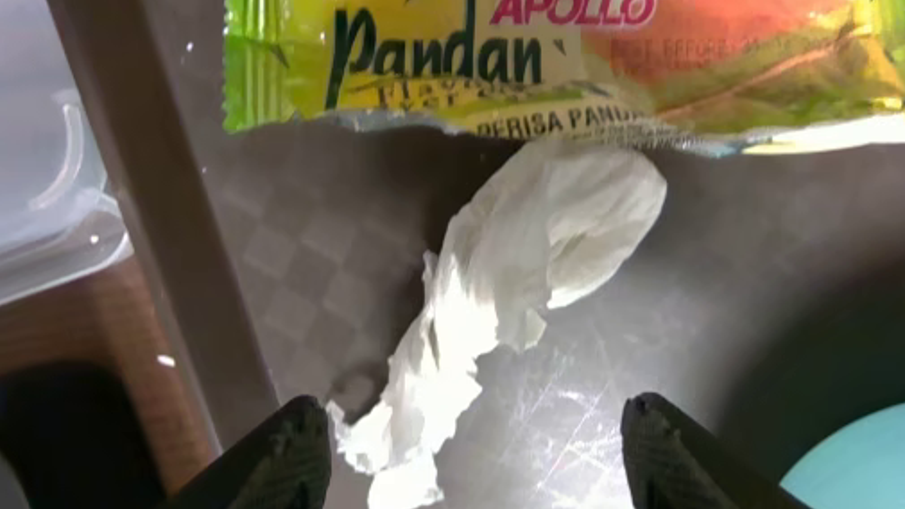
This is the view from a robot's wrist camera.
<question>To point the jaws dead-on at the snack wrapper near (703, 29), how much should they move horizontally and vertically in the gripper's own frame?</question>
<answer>Right 4.6 cm, then up 5.6 cm</answer>
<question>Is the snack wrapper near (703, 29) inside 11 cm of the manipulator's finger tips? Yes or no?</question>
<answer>Yes</answer>
